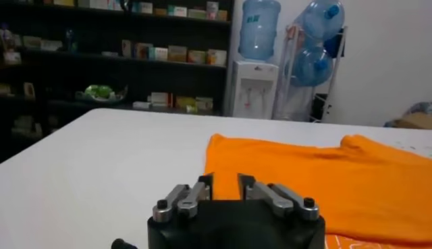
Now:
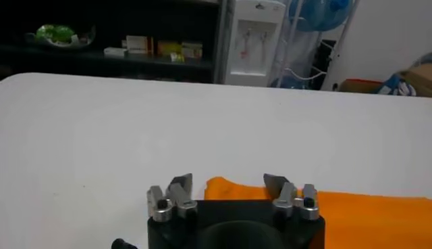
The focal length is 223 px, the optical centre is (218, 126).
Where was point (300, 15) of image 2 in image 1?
[292, 74]
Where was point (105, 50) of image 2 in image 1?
[134, 103]
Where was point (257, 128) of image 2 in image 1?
[236, 137]
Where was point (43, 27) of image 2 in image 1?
[90, 87]
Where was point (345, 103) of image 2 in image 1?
[301, 128]
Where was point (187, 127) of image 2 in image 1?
[193, 135]
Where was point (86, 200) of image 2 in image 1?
[141, 158]
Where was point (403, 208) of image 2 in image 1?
[310, 170]
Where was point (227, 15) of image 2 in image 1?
[233, 75]
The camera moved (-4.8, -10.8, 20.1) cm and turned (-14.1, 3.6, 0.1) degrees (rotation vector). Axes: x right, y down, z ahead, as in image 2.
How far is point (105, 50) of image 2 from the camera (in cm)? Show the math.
Match in image 1: (134, 103)
Lens distortion: small
Corrected for the turn = (134, 103) rotated by (14.1, -3.6, -0.1) degrees = (112, 44)
Disparity in x = 112 - 105 = 7 px, too small to triangulate
Estimated depth ~ 145.0 cm
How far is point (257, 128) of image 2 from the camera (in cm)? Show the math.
Match in image 1: (236, 137)
Lens distortion: small
Corrected for the turn = (236, 137) rotated by (14.1, -3.6, -0.1) degrees = (222, 82)
Disparity in y = 82 - 128 = -46 px
Pixels from centre = 82 - 126 = -44 px
Depth = (focal length * move down - pixels from centre * move ahead) / disparity = (223 * (-10.8) - (-44) * 20.1) / (-46) = (-2408.4 - (-884.4)) / (-46) = -1524 / (-46) = 33.1 cm
